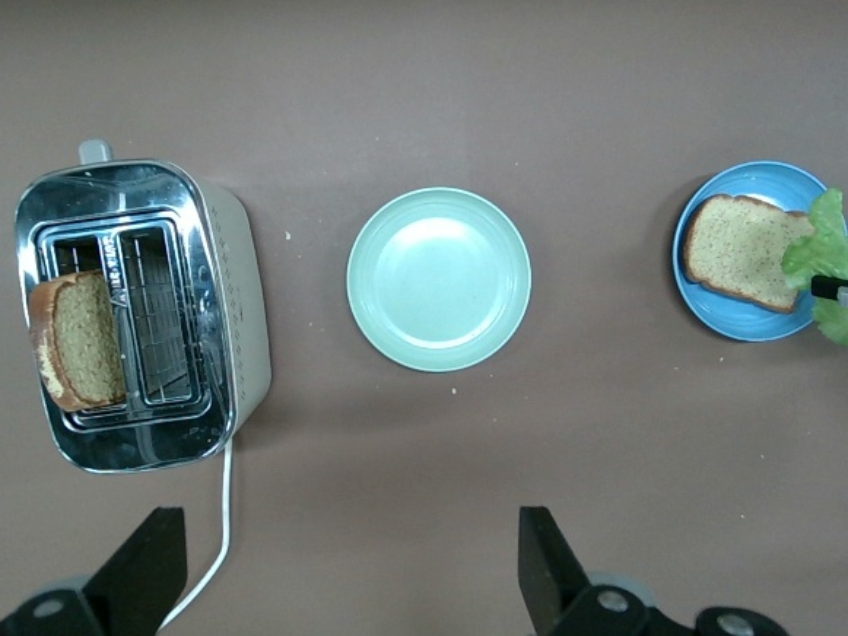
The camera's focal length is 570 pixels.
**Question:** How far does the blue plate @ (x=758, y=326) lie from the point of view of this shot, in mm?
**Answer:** 630 mm

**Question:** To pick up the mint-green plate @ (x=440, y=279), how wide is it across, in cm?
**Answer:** 19.9 cm

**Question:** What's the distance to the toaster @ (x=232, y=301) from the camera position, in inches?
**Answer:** 18.9 in

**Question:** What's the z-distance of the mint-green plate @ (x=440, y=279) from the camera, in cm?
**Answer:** 62.4 cm

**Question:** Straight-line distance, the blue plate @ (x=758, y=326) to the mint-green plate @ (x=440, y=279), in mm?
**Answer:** 362 mm

